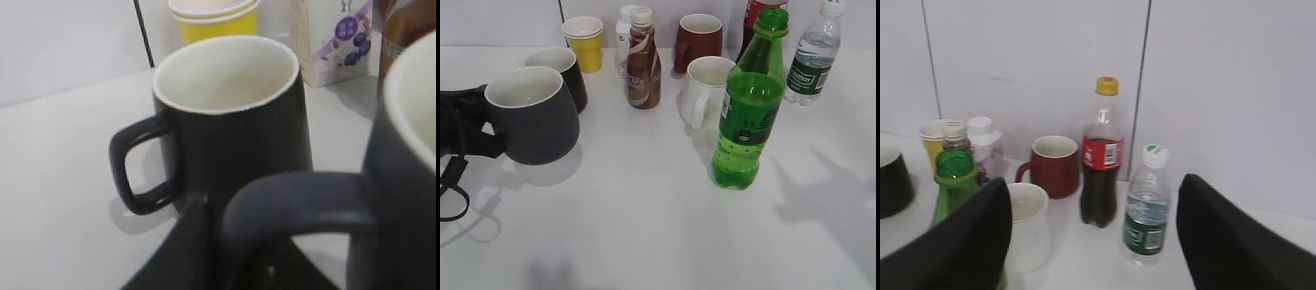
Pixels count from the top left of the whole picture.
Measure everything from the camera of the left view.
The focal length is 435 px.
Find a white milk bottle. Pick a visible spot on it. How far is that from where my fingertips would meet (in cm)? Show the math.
Where the fingertips would meet: at (226, 237), depth ~ 12.0 cm
White milk bottle: at (331, 1), depth ~ 33.1 cm
Forward = object depth - fingertip depth = 33.1 - 12.0 = 21.1 cm
Right of the fingertips ~ 8.5 cm
Down from the fingertips ~ -11.7 cm
Total distance = sqrt(forward**2 + right**2 + down**2) = sqrt(21.1**2 + 8.5**2 + (-11.7)**2) = 25.6 cm
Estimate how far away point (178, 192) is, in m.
0.243
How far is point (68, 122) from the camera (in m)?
0.368
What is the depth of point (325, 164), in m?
0.291
